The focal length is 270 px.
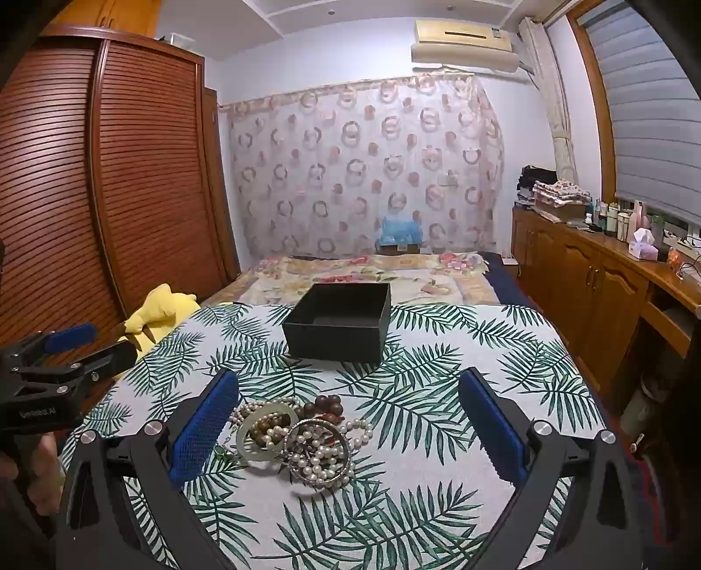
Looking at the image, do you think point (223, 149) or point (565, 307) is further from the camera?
point (223, 149)

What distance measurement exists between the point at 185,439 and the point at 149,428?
1.3 centimetres

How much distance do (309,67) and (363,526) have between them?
2629 mm

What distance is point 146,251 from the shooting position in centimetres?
88.6

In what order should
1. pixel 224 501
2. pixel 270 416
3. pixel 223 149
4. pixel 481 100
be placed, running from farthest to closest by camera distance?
1. pixel 223 149
2. pixel 481 100
3. pixel 270 416
4. pixel 224 501

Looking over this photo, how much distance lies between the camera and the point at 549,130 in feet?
4.859

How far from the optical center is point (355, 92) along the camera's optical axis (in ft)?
5.659

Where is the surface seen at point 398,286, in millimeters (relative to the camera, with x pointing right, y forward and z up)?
(229, 1229, 43)

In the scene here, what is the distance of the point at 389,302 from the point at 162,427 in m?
0.369

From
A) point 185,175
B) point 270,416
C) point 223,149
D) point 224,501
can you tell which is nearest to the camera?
point 224,501

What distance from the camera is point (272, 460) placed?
0.722 ft

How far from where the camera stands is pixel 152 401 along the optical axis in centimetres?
28.8

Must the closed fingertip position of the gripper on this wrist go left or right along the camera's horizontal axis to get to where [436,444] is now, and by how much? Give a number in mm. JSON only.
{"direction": "right", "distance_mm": 82}

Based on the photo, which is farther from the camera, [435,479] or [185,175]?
[185,175]

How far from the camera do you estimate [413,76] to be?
5.188ft

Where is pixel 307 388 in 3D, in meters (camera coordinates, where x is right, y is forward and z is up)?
(-0.050, 0.311, -0.112)

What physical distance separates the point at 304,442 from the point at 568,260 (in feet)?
5.436

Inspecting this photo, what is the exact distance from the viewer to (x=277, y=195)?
7.154 ft

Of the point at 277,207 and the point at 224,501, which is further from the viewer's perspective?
the point at 277,207

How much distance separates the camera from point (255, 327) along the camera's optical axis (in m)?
0.450

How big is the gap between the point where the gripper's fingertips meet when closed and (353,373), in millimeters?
207

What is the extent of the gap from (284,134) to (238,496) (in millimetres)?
2385

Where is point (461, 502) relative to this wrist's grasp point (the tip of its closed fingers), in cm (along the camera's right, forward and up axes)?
(9.1, 3.1, -13.3)

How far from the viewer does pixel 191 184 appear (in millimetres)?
1136

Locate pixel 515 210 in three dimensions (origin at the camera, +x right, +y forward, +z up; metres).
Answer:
(1.374, 1.840, 0.705)

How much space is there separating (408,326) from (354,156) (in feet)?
6.384

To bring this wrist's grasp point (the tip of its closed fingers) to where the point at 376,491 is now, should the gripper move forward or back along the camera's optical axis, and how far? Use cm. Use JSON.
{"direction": "forward", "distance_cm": 5.5}
